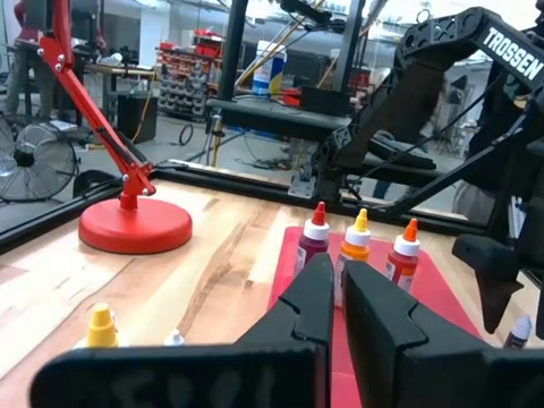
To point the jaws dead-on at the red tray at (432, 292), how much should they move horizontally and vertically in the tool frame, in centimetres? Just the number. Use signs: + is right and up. (+15.3, -21.5)
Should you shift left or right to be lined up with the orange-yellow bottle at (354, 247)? right
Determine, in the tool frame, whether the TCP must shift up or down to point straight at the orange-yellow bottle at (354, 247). down
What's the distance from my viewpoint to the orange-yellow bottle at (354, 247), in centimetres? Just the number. 41.5
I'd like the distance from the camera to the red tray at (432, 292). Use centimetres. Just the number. 48.3
